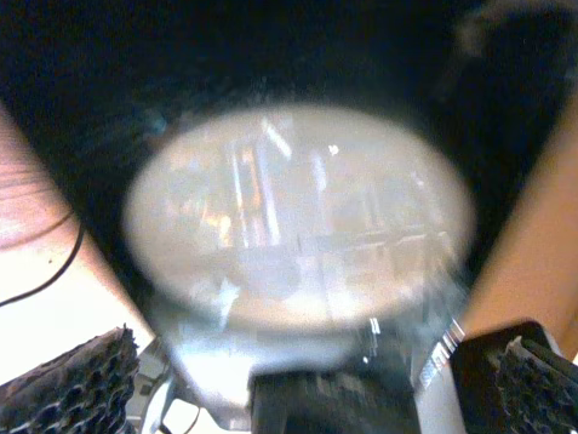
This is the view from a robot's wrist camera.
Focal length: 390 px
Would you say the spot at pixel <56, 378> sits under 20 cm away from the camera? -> Yes
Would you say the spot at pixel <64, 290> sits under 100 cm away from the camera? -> Yes
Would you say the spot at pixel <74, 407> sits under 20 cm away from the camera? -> Yes
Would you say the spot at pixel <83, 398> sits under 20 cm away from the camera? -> Yes
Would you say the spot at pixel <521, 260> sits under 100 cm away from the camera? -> Yes
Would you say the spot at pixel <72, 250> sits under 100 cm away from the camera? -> Yes
